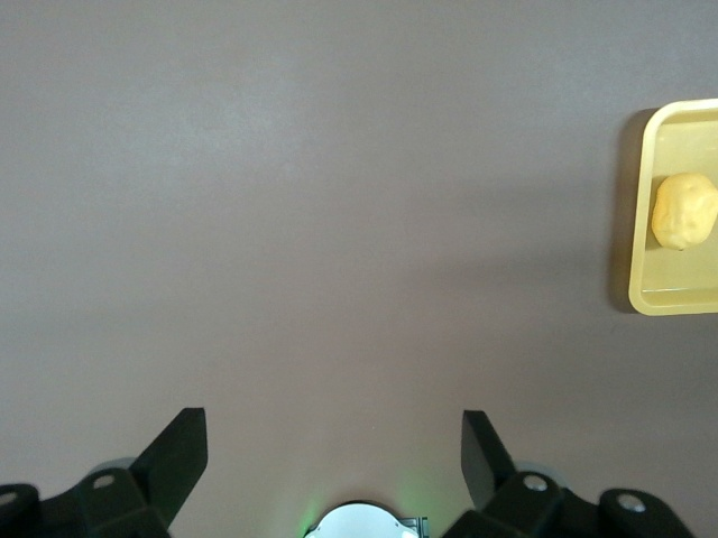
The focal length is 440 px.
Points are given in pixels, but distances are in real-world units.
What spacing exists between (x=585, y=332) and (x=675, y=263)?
144mm

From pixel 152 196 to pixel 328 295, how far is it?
0.270m

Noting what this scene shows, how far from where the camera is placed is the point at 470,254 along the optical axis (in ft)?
1.887

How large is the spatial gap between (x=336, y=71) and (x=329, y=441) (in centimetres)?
52.0

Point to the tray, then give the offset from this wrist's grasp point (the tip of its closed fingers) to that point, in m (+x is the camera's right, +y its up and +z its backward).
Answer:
[640, 296], offset (0.371, 0.033, -0.396)

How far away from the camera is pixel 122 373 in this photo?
2.138 ft

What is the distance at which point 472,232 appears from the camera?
567 millimetres

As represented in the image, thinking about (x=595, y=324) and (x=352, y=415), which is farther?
(x=352, y=415)

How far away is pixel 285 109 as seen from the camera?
0.539 meters

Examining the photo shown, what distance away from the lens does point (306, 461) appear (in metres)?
0.673

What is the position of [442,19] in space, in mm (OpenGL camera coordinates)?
(94, 297, -504)

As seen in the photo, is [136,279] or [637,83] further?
[136,279]

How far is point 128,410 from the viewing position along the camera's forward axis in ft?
2.194

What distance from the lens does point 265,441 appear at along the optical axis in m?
0.668

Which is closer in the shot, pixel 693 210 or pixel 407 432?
pixel 693 210

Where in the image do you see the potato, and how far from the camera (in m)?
[683, 212], 0.504 m

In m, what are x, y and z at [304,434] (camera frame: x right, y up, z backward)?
(-0.088, -0.245, -0.661)

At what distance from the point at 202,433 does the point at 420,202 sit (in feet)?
1.500

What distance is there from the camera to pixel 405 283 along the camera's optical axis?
0.590 m
